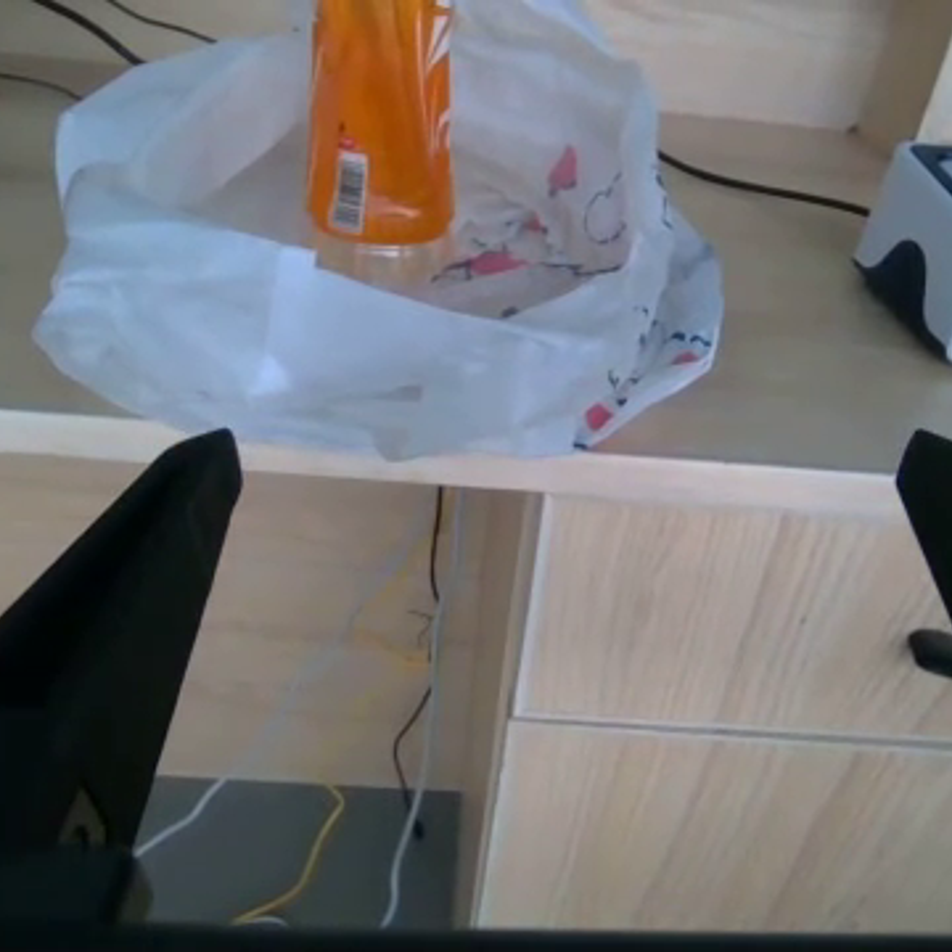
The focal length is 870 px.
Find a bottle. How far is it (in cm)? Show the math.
Position in the image: (382, 173)
Opposite edges: (310, 145), (448, 145)
Size in pixels = 448 − 310 = 138 px
Real size ≈ 6.0 cm
Depth = focal length × real size / size in pixels = 870 × 6.0 / 138 = 37.8 cm
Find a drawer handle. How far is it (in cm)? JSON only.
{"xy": [926, 643], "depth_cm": 36.2}
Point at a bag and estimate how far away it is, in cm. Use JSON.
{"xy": [551, 384], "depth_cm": 20.6}
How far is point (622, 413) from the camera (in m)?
0.287
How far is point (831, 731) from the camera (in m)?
0.402
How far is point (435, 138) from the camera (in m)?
0.378
